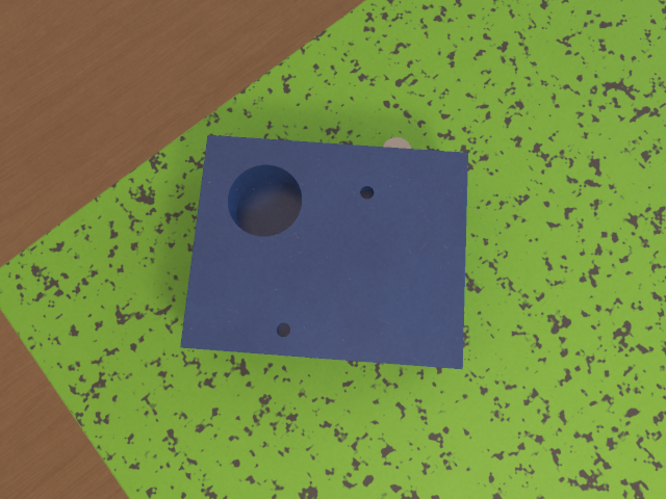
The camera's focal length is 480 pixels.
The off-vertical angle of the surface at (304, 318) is 90 deg.
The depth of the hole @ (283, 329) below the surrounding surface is 0.8 cm.
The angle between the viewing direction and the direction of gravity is 10 deg.
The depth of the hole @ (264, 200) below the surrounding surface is 3.1 cm.
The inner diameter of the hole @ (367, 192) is 1.0 cm.
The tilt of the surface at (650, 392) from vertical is 90 deg.
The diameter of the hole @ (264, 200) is 5.3 cm.
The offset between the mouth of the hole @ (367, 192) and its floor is 0.9 cm.
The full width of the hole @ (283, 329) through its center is 0.9 cm.
